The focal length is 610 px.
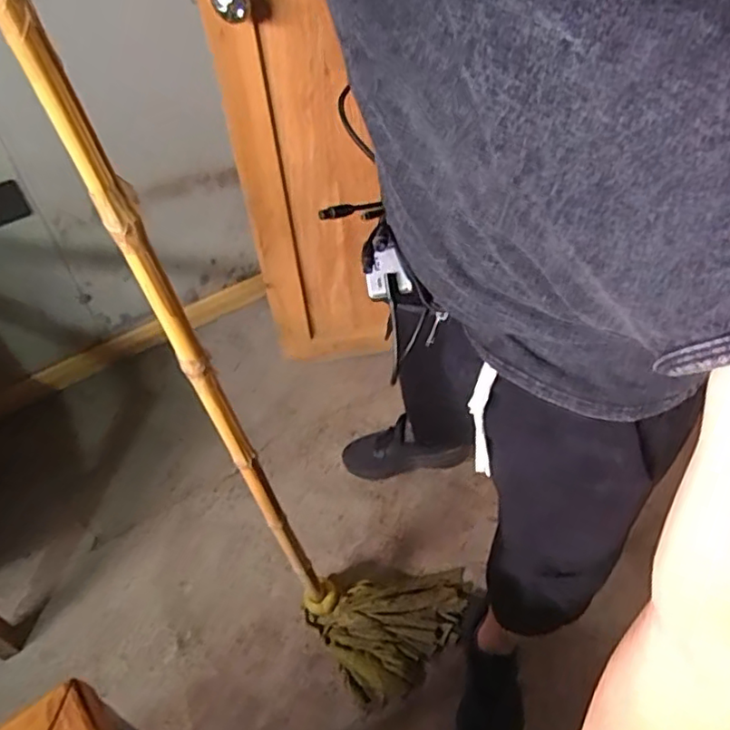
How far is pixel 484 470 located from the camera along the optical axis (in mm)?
706

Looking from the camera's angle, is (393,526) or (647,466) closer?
(647,466)

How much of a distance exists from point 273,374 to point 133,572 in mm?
607

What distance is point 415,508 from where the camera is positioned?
4.576 feet

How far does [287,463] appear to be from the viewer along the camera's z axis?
5.014ft

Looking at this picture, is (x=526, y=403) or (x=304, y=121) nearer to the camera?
(x=526, y=403)

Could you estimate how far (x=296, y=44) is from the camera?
1.148 m

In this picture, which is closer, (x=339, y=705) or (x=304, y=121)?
(x=339, y=705)

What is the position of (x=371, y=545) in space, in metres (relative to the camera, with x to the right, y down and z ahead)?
(0.014, 0.397, 1.343)

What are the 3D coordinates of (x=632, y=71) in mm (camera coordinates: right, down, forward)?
(83, -91, 186)

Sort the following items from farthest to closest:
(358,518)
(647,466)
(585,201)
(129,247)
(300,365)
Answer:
(300,365) → (358,518) → (647,466) → (129,247) → (585,201)

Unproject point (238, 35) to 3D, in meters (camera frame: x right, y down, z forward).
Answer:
(-0.226, -0.591, 1.108)

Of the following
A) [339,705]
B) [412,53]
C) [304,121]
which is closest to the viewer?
[412,53]

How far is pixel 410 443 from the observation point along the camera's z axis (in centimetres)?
137.3

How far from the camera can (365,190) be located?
1.356m

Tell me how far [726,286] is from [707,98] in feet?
0.186

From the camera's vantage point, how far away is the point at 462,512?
1388mm

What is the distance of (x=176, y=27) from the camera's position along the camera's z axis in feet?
4.835

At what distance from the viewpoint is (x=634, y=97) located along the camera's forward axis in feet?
0.631

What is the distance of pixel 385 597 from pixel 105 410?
964 millimetres

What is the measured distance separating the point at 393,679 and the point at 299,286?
0.896 m

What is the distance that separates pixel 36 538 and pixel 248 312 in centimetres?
91.6

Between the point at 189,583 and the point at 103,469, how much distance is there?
41.5 cm
